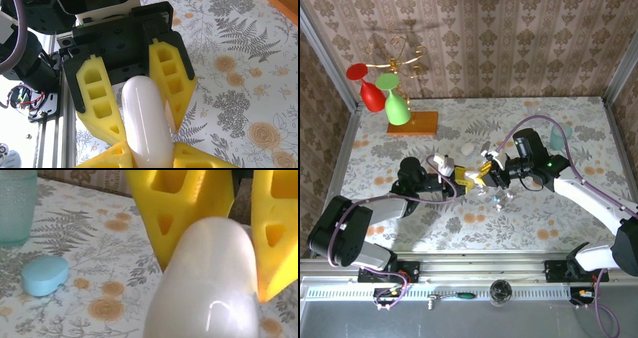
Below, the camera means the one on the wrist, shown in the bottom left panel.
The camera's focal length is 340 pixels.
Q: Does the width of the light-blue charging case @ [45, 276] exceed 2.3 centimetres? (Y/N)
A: Y
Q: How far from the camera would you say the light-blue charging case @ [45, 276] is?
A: 379 millimetres
